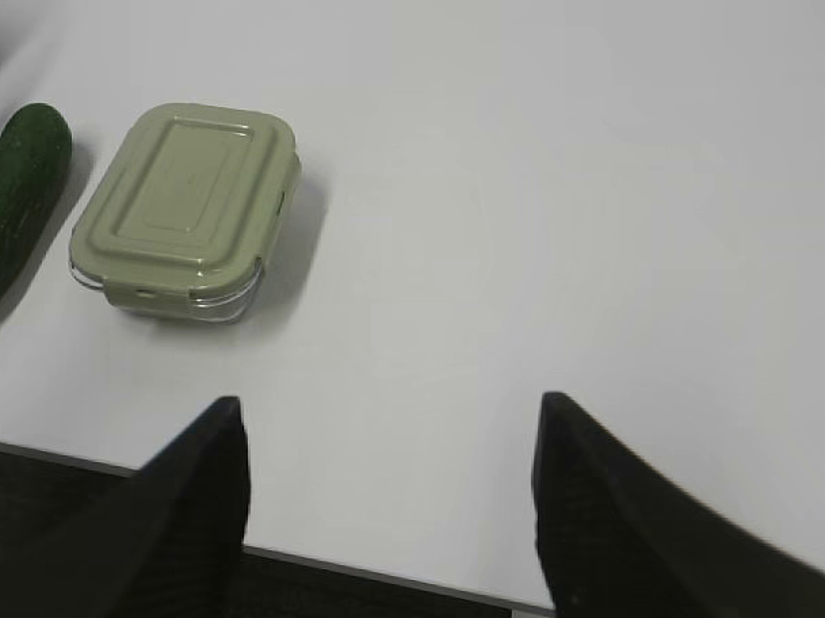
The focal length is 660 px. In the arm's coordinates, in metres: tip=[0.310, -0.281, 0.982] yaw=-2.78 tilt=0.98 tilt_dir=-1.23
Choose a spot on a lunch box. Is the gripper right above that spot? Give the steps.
Lunch box: pixel (186, 206)
Going straight down, the gripper lands at: (369, 608)
Gap right in the image ≈ -0.102 m
Gap up in the image ≈ 0.200 m
Image right, in the arm's axes = (cos(yaw), sin(yaw)) = (cos(-2.78), sin(-2.78)) = (-0.935, -0.354)
Image up, in the arm's axes = (-sin(yaw), cos(yaw)) = (0.354, -0.935)
Move = gap right × image right + gap up × image up = -0.102 × (-0.935, -0.354) + 0.200 × (0.354, -0.935) = (0.166, -0.151) m
New position = tip + move = (0.310, -0.281) + (0.166, -0.151) = (0.476, -0.432) m
Length of the move = √(0.166² + (-0.151)²) = 0.224 m
Lined up (within 0.02 m)? 0.224 ≥ 0.02, so no
